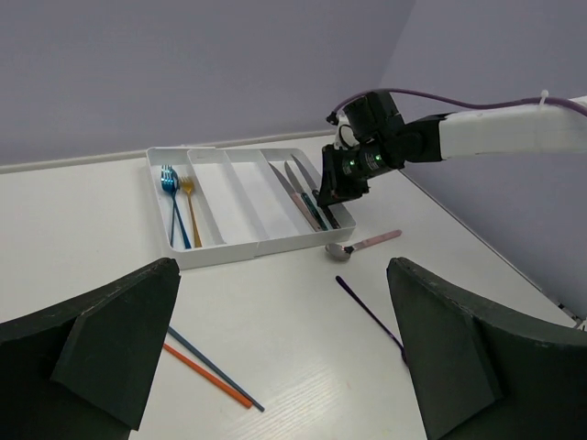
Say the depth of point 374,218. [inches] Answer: 30.2in
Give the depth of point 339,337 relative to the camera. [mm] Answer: 530mm
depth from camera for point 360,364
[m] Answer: 0.508m
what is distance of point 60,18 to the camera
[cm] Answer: 51.8cm
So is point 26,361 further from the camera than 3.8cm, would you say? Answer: yes
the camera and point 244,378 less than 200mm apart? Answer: no
